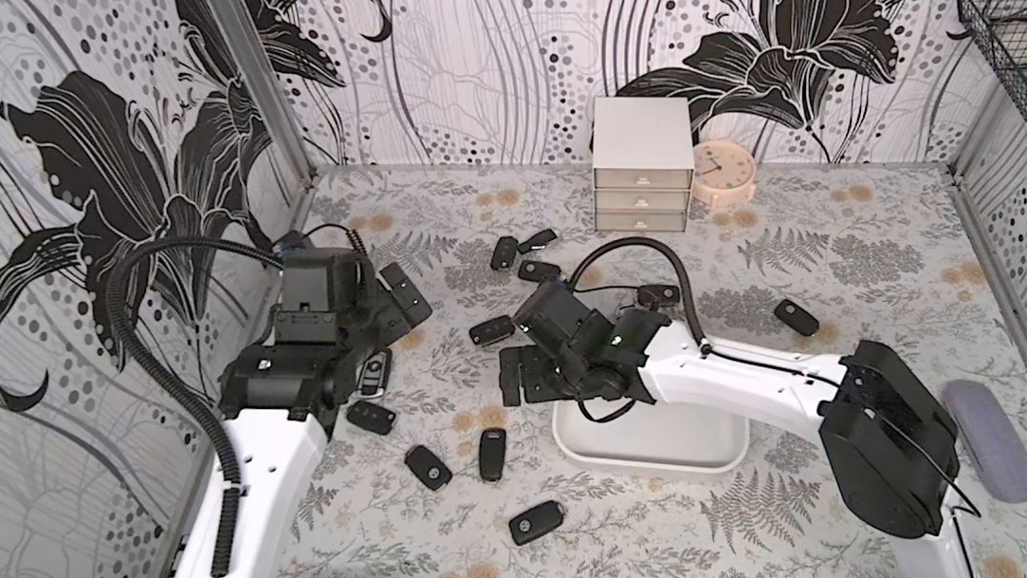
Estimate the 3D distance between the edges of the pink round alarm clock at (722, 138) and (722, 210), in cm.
13.9
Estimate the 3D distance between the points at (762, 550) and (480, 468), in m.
0.36
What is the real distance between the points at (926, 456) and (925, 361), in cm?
50.9
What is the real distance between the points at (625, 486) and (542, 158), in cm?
61.0
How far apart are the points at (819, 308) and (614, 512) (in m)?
0.44
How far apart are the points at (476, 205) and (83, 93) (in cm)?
56.8
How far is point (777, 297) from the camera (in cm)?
105.6
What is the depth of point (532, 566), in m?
0.82
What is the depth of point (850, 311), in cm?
104.1
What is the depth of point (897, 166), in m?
1.27
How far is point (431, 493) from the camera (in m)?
0.87
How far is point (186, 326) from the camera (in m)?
0.93
